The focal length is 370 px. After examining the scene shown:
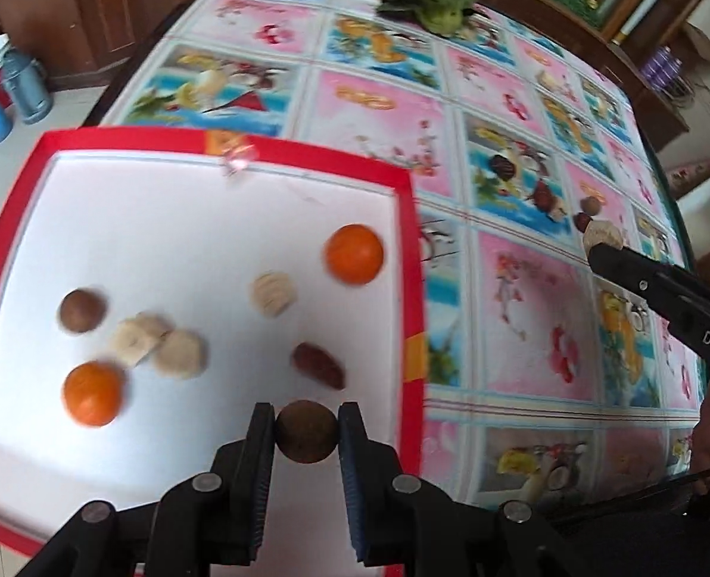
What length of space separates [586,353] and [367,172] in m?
0.239

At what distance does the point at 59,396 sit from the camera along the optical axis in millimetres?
145

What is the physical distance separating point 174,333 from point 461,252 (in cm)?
20.5

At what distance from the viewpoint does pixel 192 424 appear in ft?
0.537

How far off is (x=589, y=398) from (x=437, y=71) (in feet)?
1.206

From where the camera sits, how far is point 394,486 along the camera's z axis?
0.245 feet

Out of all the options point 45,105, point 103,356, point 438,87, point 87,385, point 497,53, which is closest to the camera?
point 87,385

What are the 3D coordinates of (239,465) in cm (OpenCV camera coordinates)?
(-2.7, 4.3, 7.9)

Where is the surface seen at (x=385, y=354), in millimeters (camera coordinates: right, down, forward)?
(18, 38, 211)

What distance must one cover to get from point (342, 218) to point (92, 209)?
16.6 cm

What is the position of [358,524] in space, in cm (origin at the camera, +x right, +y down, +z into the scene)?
(0.2, 5.1, 6.8)

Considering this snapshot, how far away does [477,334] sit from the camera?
24.6 cm

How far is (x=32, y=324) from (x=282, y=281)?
0.155 metres

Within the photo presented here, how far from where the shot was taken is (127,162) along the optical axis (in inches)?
8.17

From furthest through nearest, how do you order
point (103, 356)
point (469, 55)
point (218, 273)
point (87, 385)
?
point (469, 55), point (218, 273), point (103, 356), point (87, 385)

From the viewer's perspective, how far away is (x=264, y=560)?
148mm

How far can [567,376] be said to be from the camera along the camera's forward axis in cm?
25.9

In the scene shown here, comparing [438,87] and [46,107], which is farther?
[46,107]

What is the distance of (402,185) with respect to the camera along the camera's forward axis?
0.243 meters

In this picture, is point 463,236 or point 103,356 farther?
point 463,236

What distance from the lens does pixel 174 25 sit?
0.911 feet

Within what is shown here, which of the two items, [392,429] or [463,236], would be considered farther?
[463,236]

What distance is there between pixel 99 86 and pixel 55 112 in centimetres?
22.1
